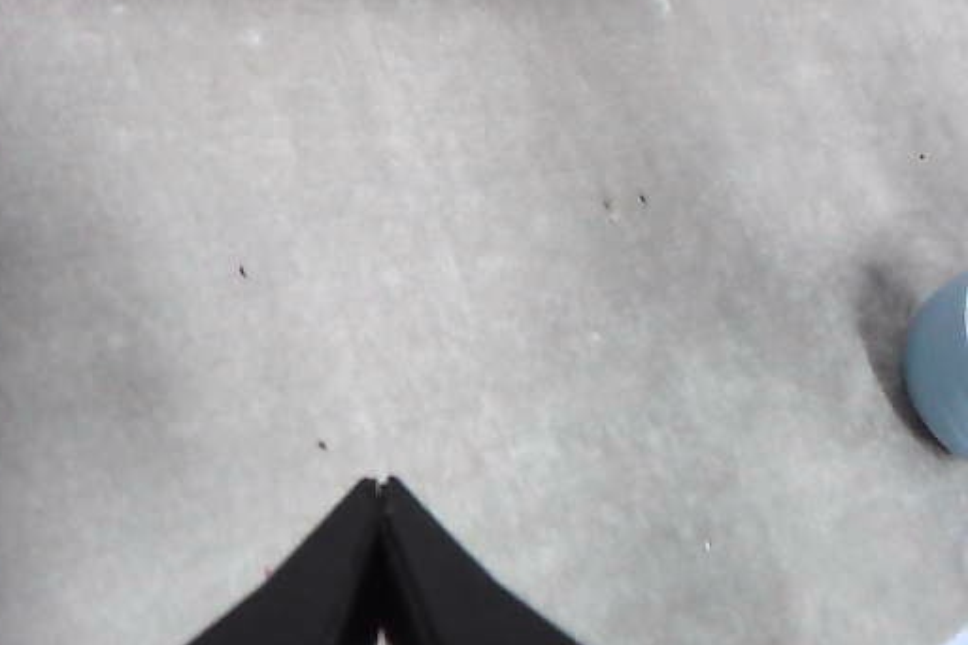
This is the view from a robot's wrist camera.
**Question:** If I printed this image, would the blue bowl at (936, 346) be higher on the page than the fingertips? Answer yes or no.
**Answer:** Yes.

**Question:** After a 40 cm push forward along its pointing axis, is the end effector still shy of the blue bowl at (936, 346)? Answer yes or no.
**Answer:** No.

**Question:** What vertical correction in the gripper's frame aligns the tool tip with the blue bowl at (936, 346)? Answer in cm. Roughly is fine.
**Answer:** Down: 9 cm.

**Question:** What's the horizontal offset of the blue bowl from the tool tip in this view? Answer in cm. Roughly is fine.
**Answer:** Right: 28 cm.

